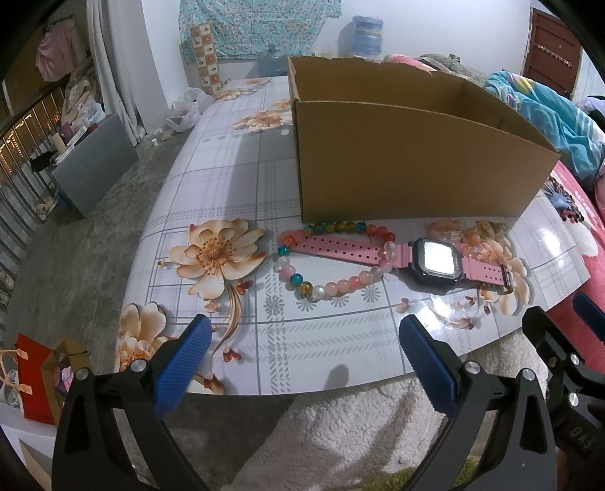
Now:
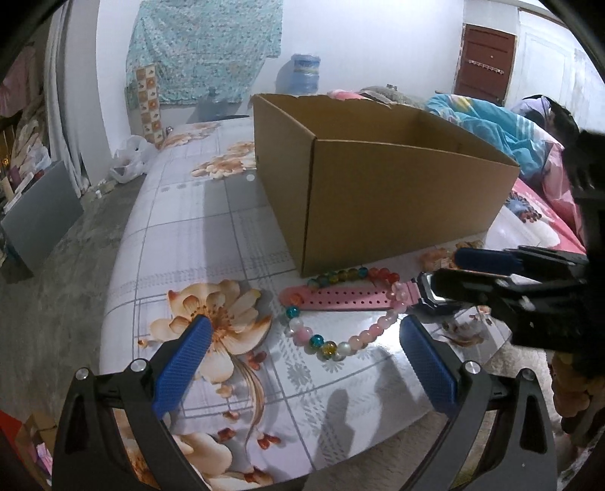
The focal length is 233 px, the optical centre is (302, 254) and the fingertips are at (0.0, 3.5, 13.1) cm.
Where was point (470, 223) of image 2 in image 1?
[496, 203]
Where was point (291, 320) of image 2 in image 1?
[280, 257]
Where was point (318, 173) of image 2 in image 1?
[301, 128]
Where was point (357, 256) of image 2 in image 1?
[360, 211]
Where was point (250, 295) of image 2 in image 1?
[255, 233]
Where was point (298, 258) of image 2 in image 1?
[300, 205]
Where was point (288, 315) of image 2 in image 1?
[278, 253]
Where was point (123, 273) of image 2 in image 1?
[159, 209]
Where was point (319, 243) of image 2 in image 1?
[316, 194]
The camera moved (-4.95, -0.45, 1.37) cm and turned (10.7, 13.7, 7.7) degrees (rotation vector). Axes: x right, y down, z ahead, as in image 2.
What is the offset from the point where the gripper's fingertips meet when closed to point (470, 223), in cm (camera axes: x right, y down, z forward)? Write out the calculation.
Match in image 1: (496, 203)
Lens distortion: too large to triangulate
Depth by eye: about 22.7 cm
Right of the camera: about 20.3 cm
Down from the camera: about -3.7 cm
Offset = (right, down, depth) - fingertips = (20.3, -3.7, 22.7) - (0.0, 3.5, 13.1) = (20.3, -7.2, 9.6) cm
If I closed now, would that point be between the fingertips? no
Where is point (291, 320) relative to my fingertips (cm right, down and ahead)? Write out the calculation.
Match in image 1: (280, 257)
Lens distortion: small
With the camera's turn undone = (280, 257) rotated by (-10.7, -13.7, -7.7) degrees = (224, 310)
Disparity in x = 224 - 291 = -67 px
Pixels from centre = 224 - 302 = -78 px
Depth = (focal length * move right - pixels from centre * move ahead) / disparity = (233 * (-4.95) - (-78) * 1.37) / (-67) = (-1153.35 - (-106.86)) / (-67) = -1046.49 / (-67) = 15.6 cm
Right of the camera = (x - centre x) * depth / focal length = (291 - 302) * 15.6 / 233 = -0.7 cm
Down from the camera = (y - centre y) * depth / focal length = (320 - 254) * 15.6 / 233 = 4.4 cm
Offset = (right, down, depth) - fingertips = (-0.7, 4.4, 15.6) - (0.0, 3.5, 13.1) = (-0.7, 0.9, 2.5) cm
If I closed now, would that point be between the fingertips? no
